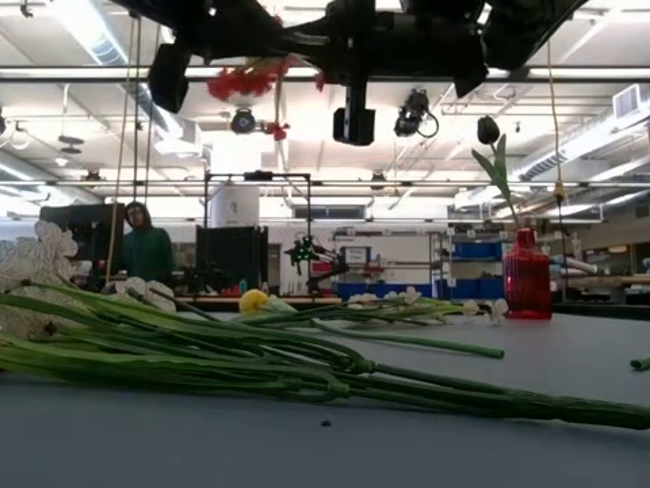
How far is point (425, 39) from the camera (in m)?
0.403
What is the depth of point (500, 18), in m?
0.413
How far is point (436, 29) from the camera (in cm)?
40.7
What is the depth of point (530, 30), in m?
0.402
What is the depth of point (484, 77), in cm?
42.9
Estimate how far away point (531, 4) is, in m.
0.390
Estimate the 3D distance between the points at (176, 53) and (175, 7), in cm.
3.8
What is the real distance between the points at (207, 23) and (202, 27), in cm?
0.6
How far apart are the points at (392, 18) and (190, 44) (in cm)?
17.7
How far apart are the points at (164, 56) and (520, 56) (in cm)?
33.5
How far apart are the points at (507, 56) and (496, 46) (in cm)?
1.5
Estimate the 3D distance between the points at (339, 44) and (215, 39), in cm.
13.3
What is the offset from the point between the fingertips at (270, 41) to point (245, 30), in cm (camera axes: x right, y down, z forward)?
-2.2, -1.2, 0.4
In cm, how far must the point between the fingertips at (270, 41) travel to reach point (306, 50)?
3.3
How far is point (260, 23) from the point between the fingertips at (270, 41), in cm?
3.5
